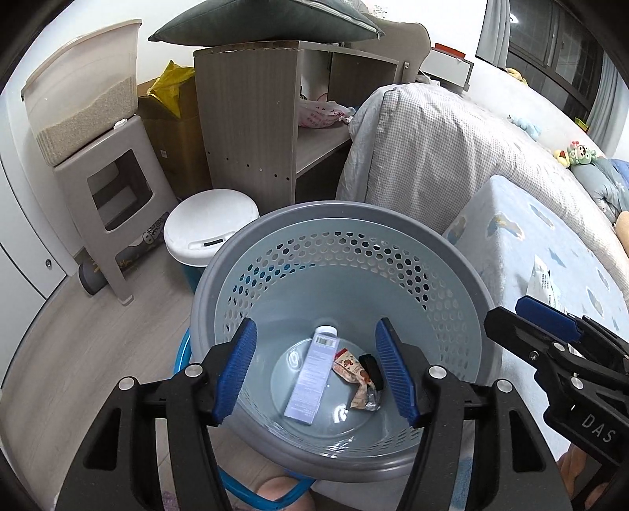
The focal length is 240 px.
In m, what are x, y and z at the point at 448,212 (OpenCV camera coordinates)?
(0.348, -0.148, 0.555)

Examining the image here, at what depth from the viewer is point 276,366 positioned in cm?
36.7

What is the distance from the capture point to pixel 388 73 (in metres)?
0.774

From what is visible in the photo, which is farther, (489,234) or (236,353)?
(489,234)

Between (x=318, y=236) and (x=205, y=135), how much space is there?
54.2 cm

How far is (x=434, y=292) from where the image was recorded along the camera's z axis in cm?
25.6

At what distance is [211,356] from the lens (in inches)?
3.36

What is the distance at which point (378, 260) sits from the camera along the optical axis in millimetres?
299

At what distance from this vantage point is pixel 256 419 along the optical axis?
117 mm

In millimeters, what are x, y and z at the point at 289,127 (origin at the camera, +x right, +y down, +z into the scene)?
(-53, -284, 428)

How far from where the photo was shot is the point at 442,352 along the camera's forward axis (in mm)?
235

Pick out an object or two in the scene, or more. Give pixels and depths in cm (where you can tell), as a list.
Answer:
- dark cushion [271, 19]
- beige stool [113, 184]
- crumpled snack wrapper [356, 379]: 35.7 cm
- white cap [326, 330]: 40.8 cm
- litter tub [84, 94]
- white-lidded bin [210, 228]: 53.7 cm

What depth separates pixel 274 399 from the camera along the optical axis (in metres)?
0.337

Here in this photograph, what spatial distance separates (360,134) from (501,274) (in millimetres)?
499

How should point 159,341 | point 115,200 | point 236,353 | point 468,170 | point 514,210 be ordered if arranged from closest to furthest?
point 236,353 < point 514,210 < point 468,170 < point 159,341 < point 115,200

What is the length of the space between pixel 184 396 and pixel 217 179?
74.3cm

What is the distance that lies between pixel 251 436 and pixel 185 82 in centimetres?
75.1

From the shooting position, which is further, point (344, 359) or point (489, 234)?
point (344, 359)
